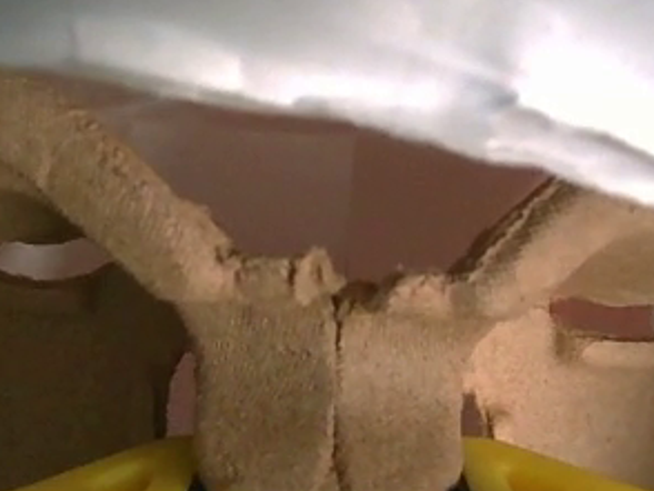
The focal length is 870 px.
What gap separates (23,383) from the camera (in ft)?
0.375

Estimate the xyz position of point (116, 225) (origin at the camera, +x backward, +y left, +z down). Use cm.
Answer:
(-7.1, 1.7, -0.2)

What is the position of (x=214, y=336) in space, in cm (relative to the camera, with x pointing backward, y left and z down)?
(-7.2, 0.9, 0.7)

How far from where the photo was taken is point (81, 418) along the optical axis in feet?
0.370

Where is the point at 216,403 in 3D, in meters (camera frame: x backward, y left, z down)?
(-0.074, 0.009, 0.013)

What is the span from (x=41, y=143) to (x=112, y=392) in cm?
4.8

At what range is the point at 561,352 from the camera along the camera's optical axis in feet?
0.363

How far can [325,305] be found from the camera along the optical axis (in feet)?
0.235

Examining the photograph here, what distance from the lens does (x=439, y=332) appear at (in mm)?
74

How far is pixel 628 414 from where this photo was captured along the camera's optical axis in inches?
4.69

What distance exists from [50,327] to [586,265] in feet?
0.223

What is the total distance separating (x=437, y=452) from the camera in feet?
0.247

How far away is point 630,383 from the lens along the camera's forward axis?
0.117m

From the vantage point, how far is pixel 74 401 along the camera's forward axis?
0.113 metres
